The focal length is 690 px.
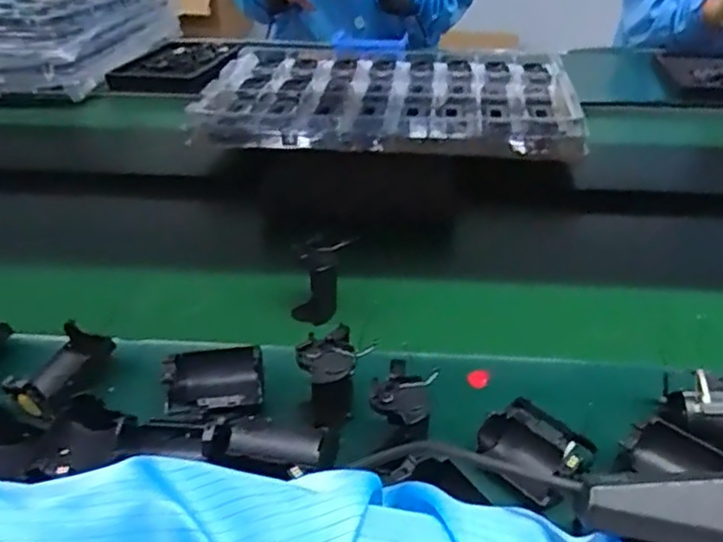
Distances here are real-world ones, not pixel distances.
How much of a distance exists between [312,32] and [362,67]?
1.207 ft

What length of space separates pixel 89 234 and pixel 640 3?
108.4 cm

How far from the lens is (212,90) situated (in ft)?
3.24

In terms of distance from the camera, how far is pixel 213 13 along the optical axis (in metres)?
1.98

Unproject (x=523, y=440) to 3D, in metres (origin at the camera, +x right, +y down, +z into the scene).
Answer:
(0.118, 0.124, 0.486)

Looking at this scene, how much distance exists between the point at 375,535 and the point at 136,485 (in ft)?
0.30

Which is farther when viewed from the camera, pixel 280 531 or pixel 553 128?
pixel 553 128

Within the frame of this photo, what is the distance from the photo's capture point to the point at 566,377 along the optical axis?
518 mm

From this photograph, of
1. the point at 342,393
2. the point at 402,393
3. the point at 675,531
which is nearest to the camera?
the point at 675,531

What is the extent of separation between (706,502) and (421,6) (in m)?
1.20

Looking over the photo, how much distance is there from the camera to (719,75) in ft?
3.61

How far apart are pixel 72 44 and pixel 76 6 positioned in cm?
9.3

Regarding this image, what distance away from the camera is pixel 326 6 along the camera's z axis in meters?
1.27

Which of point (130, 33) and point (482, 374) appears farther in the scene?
point (130, 33)

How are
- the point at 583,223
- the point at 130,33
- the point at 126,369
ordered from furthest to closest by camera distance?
the point at 130,33 → the point at 583,223 → the point at 126,369

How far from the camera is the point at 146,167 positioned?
93.7 cm

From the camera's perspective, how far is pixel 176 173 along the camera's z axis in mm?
919

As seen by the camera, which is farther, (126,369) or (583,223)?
(583,223)

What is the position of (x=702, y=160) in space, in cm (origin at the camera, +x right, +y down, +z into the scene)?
(50.5, -16.5, 97.5)

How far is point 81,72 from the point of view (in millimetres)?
1170

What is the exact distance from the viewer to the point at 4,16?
3.724 ft

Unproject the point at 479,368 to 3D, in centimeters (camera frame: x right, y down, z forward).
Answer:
(9.7, 8.0, 55.3)

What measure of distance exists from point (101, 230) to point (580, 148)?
607 millimetres
